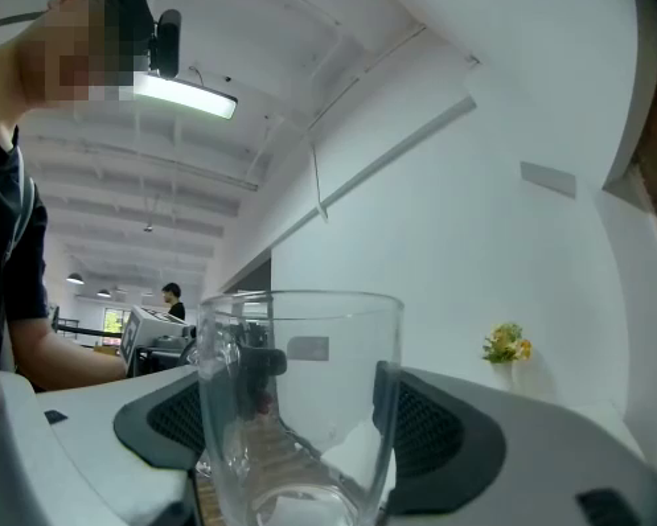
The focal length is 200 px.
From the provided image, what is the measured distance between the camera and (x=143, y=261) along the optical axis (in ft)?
13.184

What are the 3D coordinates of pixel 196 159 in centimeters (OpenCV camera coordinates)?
(-173.1, -140.9, 213.2)

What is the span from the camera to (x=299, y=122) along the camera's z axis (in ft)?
6.049

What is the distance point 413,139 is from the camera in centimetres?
103.3

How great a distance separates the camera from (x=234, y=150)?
233.8 centimetres

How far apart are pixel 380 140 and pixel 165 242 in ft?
17.111

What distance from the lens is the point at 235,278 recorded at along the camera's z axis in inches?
130.96

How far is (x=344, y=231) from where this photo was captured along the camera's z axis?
1411 millimetres

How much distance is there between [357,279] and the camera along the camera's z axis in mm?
1253

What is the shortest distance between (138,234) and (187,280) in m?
1.945

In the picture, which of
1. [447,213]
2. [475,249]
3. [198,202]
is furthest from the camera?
[198,202]

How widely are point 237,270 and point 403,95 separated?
3103mm

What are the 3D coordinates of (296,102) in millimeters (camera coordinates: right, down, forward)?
(-274, -1620, 1668)

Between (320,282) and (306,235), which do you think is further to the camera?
(306,235)

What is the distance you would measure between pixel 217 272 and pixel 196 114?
3.536 meters

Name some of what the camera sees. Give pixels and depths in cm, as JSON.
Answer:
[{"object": "cup", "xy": [300, 423], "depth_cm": 5.4}]

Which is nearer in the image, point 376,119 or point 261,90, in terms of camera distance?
point 376,119

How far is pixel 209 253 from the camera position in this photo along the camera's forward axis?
468.3 cm
